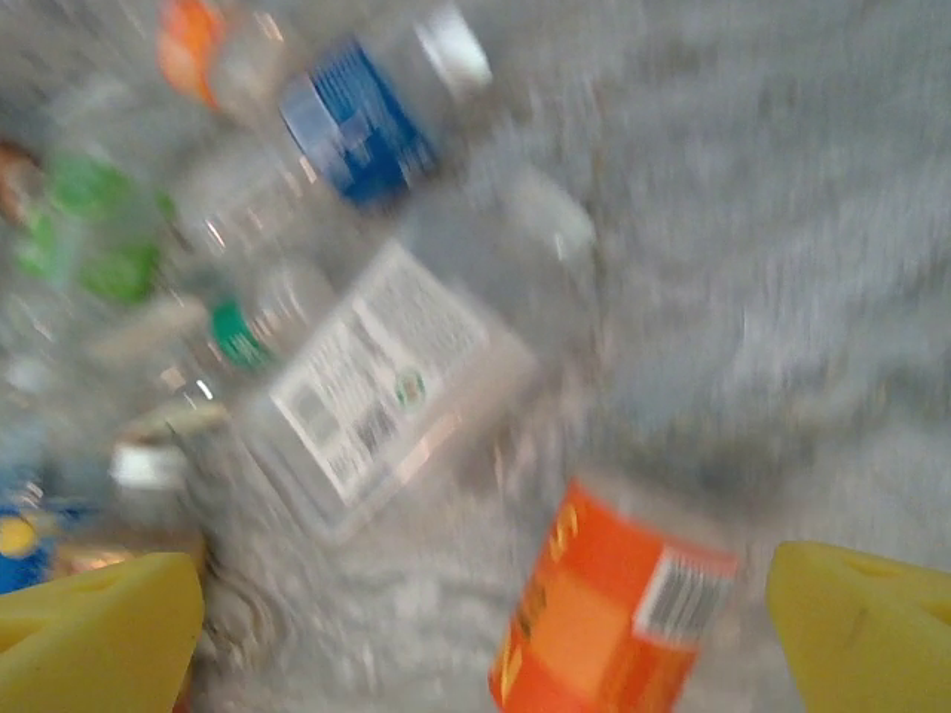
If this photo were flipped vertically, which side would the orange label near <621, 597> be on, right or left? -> right
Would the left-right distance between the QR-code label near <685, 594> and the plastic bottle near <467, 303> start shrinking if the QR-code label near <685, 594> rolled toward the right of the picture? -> no
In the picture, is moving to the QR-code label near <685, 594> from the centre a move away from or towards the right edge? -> towards
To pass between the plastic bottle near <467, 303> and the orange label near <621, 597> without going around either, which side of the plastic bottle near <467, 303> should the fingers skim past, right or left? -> right
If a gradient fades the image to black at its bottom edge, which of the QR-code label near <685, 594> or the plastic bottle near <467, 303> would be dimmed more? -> the QR-code label
